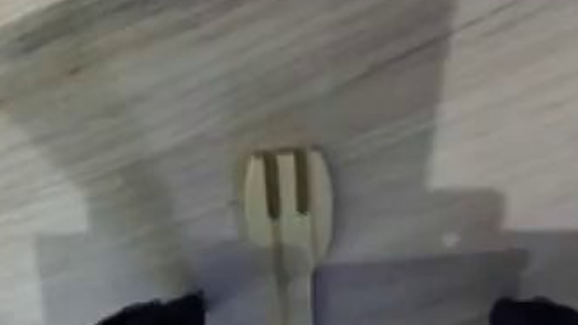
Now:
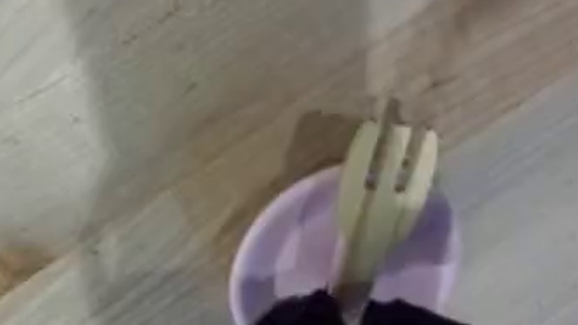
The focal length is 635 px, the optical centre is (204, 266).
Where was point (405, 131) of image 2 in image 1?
moved
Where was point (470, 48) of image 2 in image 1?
out of view
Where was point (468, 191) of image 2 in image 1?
out of view
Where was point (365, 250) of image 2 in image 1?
moved
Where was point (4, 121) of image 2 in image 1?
out of view
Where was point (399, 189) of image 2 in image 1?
moved
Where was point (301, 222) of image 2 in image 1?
out of view
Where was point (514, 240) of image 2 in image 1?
out of view
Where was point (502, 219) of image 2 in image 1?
out of view
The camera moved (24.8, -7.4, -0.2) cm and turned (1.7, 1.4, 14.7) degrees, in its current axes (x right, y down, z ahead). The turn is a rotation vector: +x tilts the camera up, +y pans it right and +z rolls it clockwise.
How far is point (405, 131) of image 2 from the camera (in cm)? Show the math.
Same point in image 1: it moved, so can't triangulate
Depth by eye ≈ 19.1 cm
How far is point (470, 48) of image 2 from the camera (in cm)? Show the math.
Same point in image 1: out of view, so can't triangulate
Depth by eye ≈ 19.4 cm
